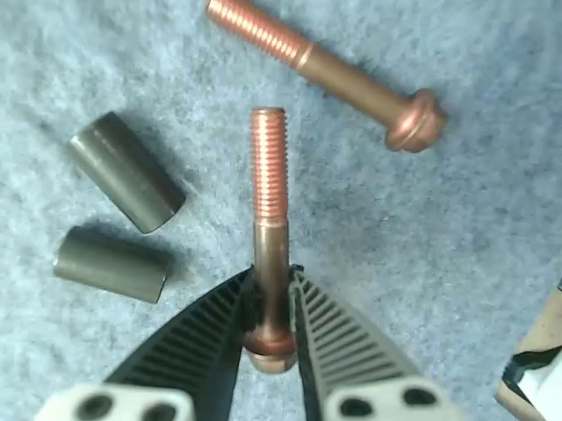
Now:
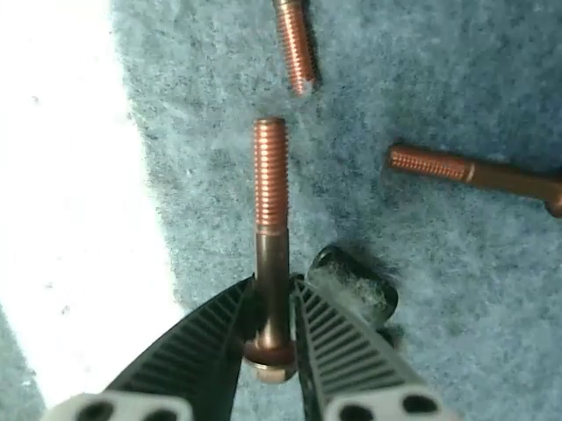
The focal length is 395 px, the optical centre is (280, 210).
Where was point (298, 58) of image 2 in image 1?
out of view
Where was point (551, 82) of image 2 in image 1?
out of view
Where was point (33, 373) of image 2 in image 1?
out of view
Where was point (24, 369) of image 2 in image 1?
out of view
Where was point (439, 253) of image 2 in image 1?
hidden
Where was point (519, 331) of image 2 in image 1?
hidden
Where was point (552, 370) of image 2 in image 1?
hidden
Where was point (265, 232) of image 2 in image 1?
moved
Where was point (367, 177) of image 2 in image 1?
[174, 27]
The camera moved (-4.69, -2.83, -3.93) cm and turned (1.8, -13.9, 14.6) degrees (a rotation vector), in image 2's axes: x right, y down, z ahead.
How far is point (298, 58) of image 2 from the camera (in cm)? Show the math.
In image 1: out of view, so can't triangulate
Estimated depth ≈ 13.2 cm
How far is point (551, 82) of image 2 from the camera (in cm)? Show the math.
In image 1: out of view, so can't triangulate
Estimated depth ≈ 13.8 cm
